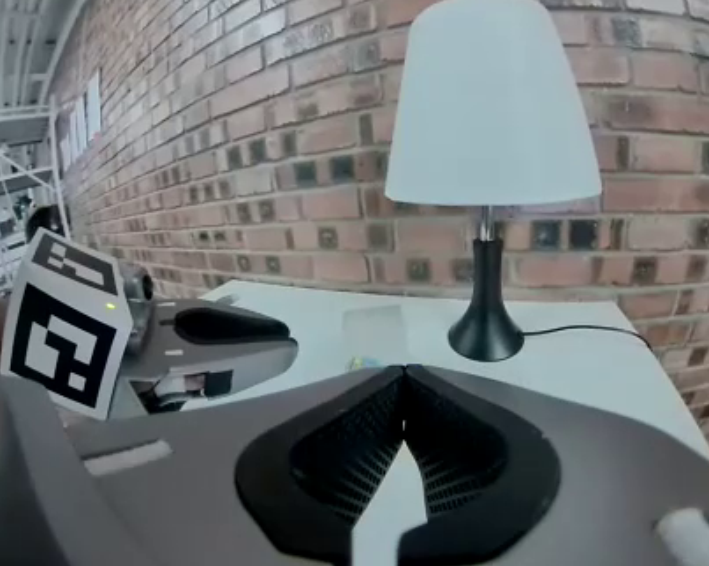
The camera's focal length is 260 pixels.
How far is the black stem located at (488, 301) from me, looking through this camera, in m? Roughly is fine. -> 0.28 meters
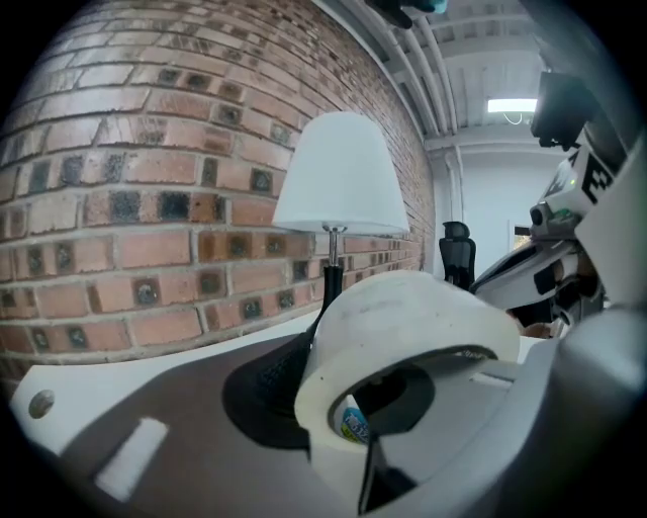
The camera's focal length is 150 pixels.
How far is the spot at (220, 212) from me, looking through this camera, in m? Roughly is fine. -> 0.21 meters
